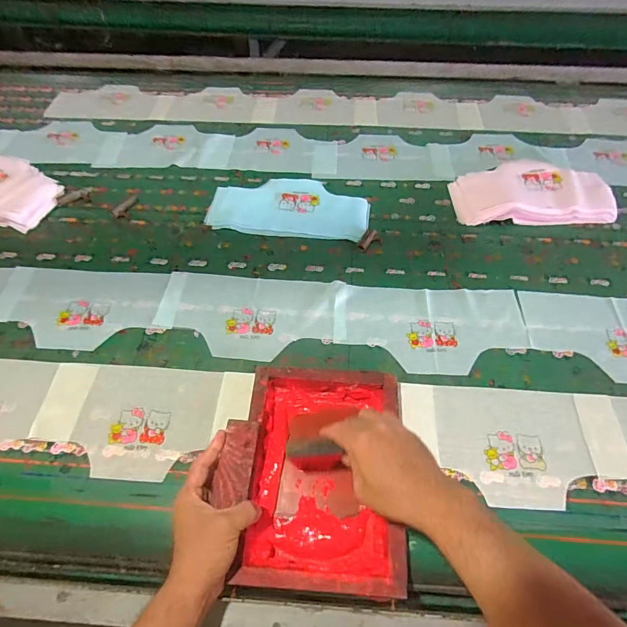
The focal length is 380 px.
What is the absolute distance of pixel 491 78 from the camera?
118.5cm

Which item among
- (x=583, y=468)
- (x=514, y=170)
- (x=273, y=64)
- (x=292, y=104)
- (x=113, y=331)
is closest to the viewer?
(x=583, y=468)

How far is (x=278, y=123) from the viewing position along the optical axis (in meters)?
1.013

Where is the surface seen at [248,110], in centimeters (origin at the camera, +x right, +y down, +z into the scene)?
(-18.0, -55.9, 105.6)

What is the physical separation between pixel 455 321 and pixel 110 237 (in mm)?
711

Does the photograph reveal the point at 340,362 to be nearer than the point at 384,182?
Yes

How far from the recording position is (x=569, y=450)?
557mm

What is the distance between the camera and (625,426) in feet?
1.914

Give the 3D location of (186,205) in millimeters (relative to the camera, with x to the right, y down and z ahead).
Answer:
(-284, -241, 860)

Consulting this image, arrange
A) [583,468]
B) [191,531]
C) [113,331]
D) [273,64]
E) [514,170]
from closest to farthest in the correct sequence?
[191,531] → [583,468] → [113,331] → [514,170] → [273,64]

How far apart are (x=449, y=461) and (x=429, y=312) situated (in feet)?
0.826

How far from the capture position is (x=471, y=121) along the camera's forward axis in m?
1.013

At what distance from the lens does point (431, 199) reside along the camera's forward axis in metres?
0.850

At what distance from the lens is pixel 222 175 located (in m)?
0.916

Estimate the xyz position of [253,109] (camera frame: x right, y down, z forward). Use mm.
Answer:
(-165, -561, 1057)

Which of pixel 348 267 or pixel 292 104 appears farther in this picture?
pixel 292 104

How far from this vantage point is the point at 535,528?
501mm

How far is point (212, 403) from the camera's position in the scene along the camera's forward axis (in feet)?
1.946

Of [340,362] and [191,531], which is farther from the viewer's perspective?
[340,362]

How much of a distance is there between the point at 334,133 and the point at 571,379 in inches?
30.22

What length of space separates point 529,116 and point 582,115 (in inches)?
5.74

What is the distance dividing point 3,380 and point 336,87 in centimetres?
108.3

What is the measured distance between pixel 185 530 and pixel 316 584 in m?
0.164
